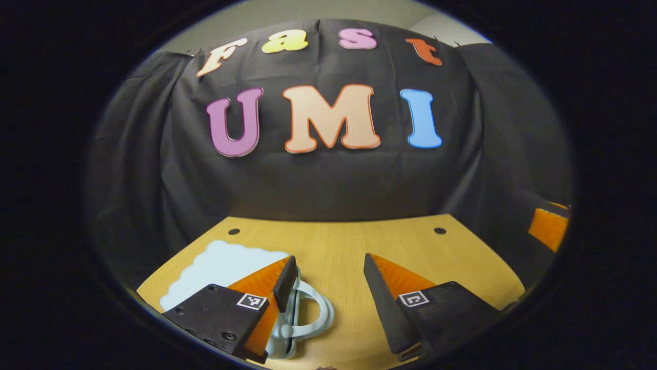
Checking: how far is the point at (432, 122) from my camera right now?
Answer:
520 millimetres
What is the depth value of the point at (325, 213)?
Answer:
664 millimetres
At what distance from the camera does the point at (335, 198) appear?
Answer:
637 millimetres
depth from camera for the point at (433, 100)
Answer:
495 millimetres
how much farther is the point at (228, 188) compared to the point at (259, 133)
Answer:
88 millimetres
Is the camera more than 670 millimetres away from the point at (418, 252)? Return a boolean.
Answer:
false
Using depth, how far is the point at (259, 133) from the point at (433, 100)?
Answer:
735 millimetres
